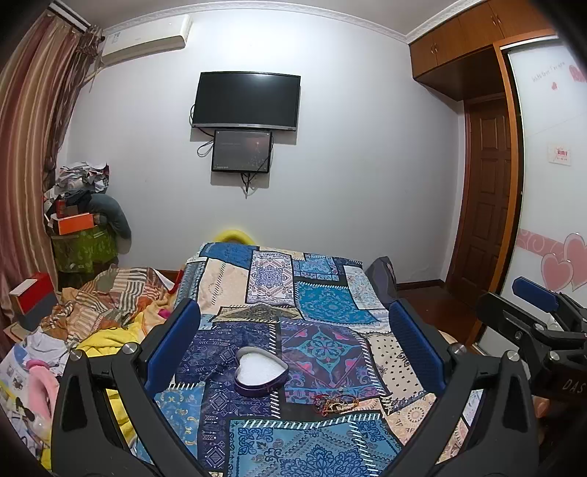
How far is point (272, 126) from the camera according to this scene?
136.8 centimetres

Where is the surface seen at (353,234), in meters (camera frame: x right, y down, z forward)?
(0.466, -0.018, 1.735)

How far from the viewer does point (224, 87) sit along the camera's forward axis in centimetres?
123.6

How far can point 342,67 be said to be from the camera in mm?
1381

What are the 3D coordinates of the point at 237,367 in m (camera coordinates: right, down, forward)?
(-0.104, 0.239, 0.353)

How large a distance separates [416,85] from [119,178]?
8.673 ft

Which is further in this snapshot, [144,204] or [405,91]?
[405,91]

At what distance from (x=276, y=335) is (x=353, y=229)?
4.586 ft

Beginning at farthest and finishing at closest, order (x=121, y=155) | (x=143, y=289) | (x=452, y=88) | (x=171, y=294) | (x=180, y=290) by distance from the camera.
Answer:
(x=452, y=88)
(x=121, y=155)
(x=143, y=289)
(x=171, y=294)
(x=180, y=290)

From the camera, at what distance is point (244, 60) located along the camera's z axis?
1257 millimetres

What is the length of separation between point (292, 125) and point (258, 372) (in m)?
1.439

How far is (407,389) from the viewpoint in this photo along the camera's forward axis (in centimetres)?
30.5

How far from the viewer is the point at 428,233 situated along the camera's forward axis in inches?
73.72

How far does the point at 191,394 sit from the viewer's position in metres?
0.280

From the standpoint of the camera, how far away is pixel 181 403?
262 mm

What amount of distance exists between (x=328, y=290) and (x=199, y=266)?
1.582 ft

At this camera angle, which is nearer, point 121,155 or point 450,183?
point 121,155

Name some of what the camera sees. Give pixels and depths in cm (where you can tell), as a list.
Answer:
- dark blue heart-shaped tin (261, 372): 33.7 cm
- patchwork cloth (323, 312): 70.0 cm
- wardrobe (543, 184)
